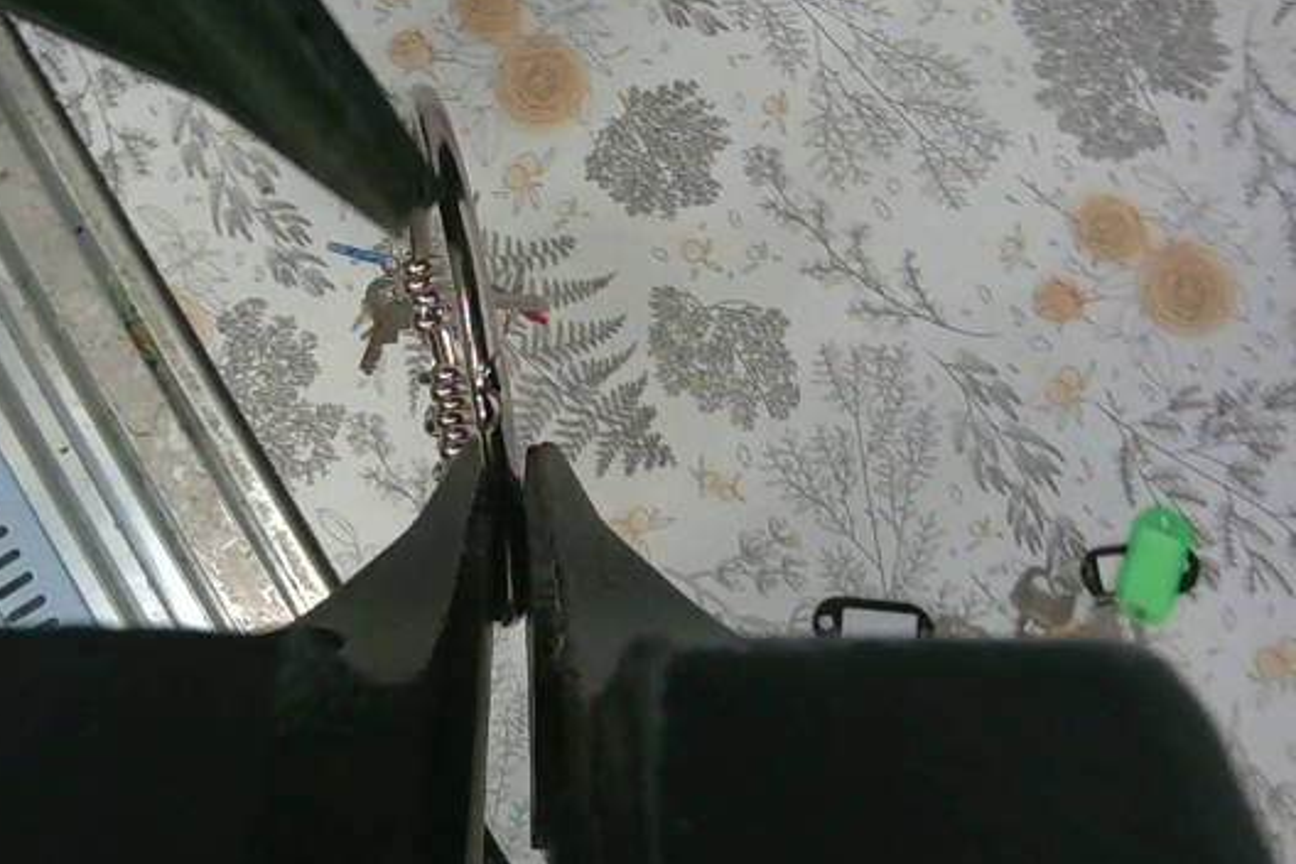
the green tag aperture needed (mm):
25
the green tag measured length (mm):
49
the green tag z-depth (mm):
387
